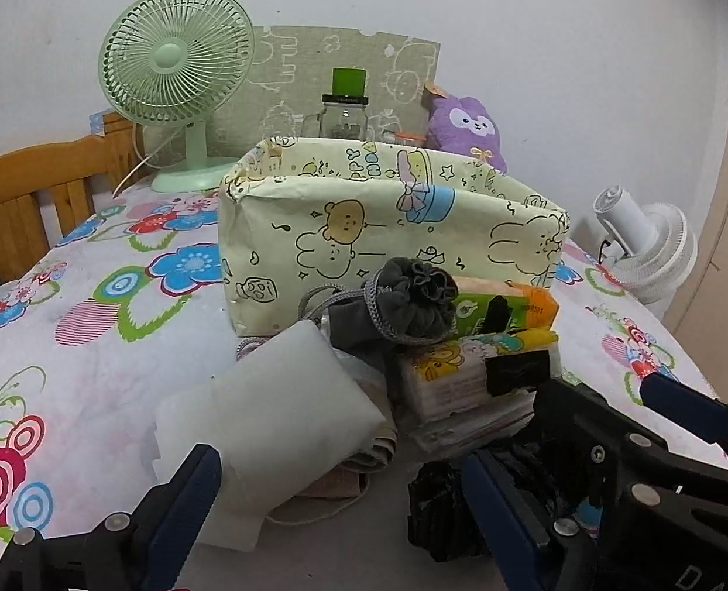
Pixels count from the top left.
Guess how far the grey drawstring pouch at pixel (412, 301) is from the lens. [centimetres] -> approx. 14.9 cm
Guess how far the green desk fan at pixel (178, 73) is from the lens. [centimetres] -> approx. 35.4 cm
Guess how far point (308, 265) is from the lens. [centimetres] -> approx. 18.2 cm
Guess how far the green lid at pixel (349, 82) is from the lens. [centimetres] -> approx. 48.9 cm
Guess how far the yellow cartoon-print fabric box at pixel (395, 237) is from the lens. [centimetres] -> approx. 18.4 cm
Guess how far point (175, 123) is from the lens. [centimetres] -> approx. 41.5 cm
